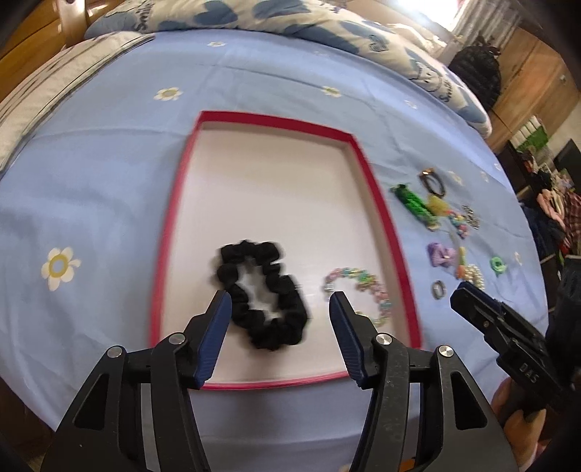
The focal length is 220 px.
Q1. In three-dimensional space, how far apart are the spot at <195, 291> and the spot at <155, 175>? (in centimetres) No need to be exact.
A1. 13 centimetres

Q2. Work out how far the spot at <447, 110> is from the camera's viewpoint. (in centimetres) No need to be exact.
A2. 66 centimetres

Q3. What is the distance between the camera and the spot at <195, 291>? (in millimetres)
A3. 165 millimetres

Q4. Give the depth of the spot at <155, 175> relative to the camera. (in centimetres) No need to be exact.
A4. 21 centimetres

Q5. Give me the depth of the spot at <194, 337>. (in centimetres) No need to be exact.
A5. 8 centimetres

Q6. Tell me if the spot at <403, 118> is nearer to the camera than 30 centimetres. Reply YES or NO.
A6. NO

